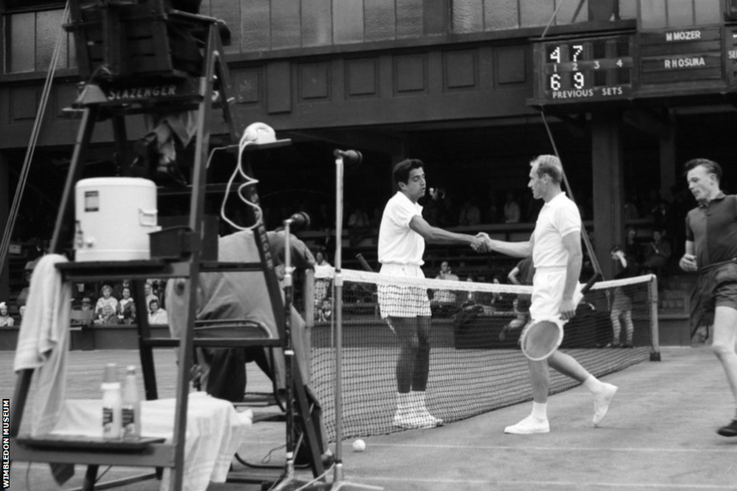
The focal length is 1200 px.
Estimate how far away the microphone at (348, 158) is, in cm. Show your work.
Opposite edges: (334, 156), (362, 156)
True size across the line of sight ~ 16.3 cm
Apparent size = 362 - 334 = 28 px
Depth = focal length * true size / apparent size = 1200 * 16.3 / 28 = 698.6 cm
